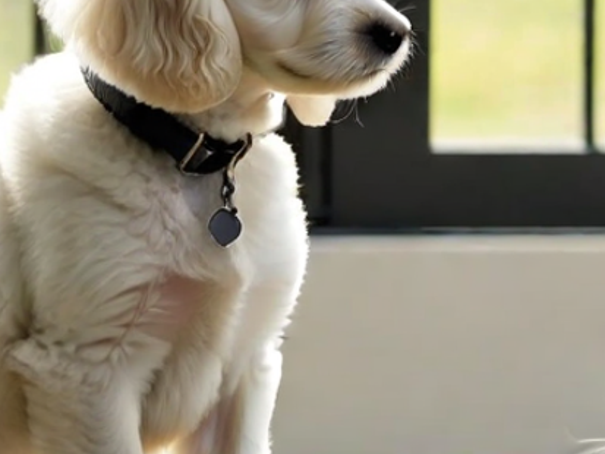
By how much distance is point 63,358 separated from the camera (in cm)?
208

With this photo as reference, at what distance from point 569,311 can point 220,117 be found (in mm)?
1076

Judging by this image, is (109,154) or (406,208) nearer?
(109,154)

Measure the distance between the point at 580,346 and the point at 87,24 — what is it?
1.30m

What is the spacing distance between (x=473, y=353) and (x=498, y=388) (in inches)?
2.7

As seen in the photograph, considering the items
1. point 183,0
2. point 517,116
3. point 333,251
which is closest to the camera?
point 183,0

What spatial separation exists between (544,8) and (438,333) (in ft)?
3.86

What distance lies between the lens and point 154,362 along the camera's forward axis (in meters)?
2.11

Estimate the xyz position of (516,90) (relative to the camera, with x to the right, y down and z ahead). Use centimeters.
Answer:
(55, -35, 487)

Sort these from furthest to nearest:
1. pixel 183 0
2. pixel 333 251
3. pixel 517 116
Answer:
pixel 517 116, pixel 333 251, pixel 183 0

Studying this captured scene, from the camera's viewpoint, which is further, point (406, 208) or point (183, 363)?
point (406, 208)

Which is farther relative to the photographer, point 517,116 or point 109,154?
point 517,116

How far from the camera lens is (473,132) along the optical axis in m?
3.58

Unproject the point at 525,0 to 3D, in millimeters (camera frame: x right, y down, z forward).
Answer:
(557, -567, 4780)

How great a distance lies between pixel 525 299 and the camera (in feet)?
9.90

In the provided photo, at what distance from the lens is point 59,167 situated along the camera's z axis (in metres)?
2.12

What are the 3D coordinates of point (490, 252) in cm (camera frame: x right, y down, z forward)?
(30, 4, 301)

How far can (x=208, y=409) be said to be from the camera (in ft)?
7.27

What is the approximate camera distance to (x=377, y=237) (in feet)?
10.1

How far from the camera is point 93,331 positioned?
2.07 m

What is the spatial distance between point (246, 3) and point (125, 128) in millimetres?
212

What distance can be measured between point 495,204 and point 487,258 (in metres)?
0.17

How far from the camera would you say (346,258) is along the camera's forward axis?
3.00 metres
